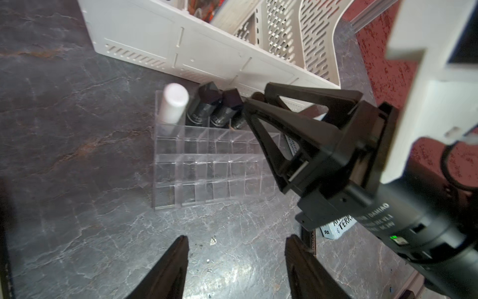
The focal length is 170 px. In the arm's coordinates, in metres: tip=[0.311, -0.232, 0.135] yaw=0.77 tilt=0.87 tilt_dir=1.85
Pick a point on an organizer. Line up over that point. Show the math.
Organizer: at (207, 166)
Spot straight below the gripper: (186, 220)
Error right in the image ≈ 0.021 m
Error up in the image ≈ 0.062 m
Image right, in the arm's axes = (cos(yaw), sin(yaw)) = (cos(0.77), sin(0.77)) = (0.718, 0.696)
Image up, in the arm's axes = (-sin(yaw), cos(yaw)) = (-0.696, 0.718)
Move = error right × image right + error up × image up = 0.021 × (0.718, 0.696) + 0.062 × (-0.696, 0.718) = (-0.028, 0.059) m
Goal = tip + move = (0.311, -0.232) + (-0.028, 0.059) = (0.283, -0.173) m
Distance to move = √((-0.028)² + 0.059²) = 0.065 m
Lined up already (within 0.02 m)? 0.065 ≥ 0.02, so no
